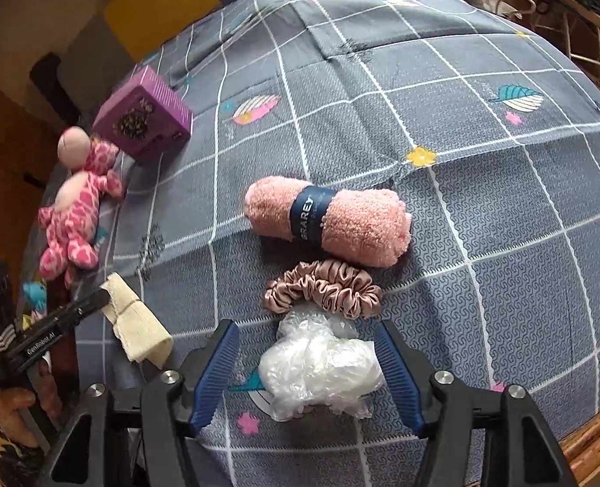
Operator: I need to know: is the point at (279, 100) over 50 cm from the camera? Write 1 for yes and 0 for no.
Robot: 0
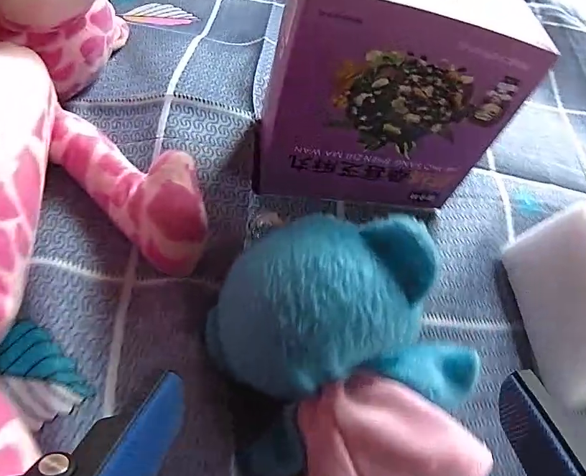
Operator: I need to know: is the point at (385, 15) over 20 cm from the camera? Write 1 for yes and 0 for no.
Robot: 0
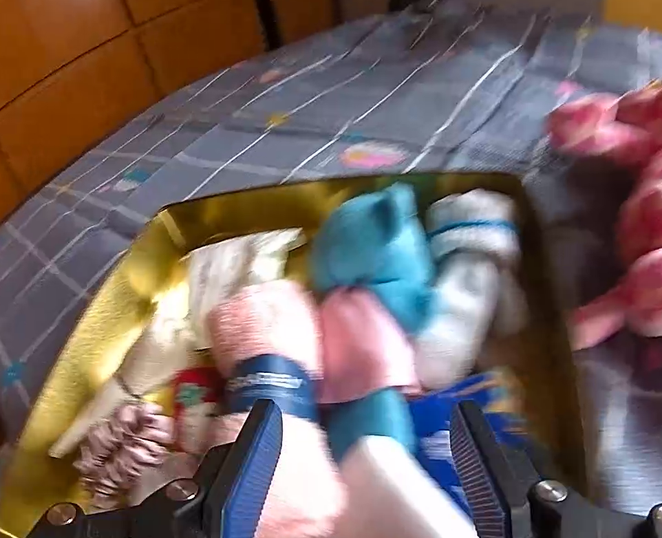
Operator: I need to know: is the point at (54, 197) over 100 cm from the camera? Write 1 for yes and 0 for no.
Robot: 0
